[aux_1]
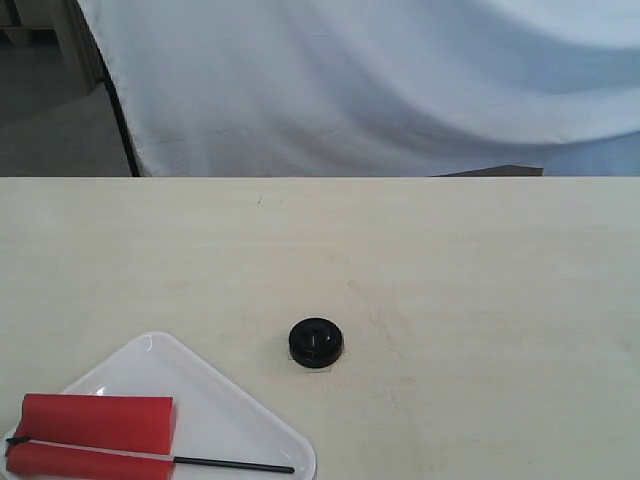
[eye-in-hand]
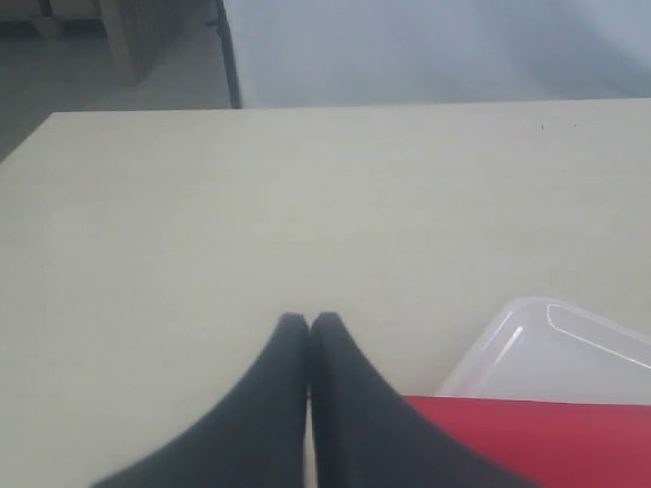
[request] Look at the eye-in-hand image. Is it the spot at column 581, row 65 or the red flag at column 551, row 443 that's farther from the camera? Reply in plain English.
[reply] Of the spot at column 581, row 65 and the red flag at column 551, row 443, the one sitting further away is the spot at column 581, row 65.
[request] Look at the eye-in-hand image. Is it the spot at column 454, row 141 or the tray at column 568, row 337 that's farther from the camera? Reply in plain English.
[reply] Of the spot at column 454, row 141 and the tray at column 568, row 337, the one farther from the camera is the spot at column 454, row 141.
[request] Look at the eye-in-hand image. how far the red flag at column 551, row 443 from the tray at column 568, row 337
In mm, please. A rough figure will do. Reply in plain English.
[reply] The actual distance between the red flag at column 551, row 443 and the tray at column 568, row 337 is close to 107 mm.
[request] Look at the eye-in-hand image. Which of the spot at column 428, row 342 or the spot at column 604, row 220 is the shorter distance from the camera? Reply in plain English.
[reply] Comparing the spot at column 428, row 342 and the spot at column 604, row 220, the smaller distance from the camera belongs to the spot at column 428, row 342.
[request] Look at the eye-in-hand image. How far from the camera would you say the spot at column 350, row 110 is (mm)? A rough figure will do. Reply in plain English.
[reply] Measured from the camera, the spot at column 350, row 110 is 637 mm away.
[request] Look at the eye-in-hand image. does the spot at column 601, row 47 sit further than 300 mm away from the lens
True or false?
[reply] True.
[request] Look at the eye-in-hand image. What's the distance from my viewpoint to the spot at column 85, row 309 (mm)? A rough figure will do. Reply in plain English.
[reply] The distance from the camera to the spot at column 85, row 309 is 394 mm.
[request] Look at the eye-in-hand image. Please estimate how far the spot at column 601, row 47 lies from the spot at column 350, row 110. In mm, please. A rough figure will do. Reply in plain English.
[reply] The distance separating the spot at column 601, row 47 and the spot at column 350, row 110 is roughly 347 mm.
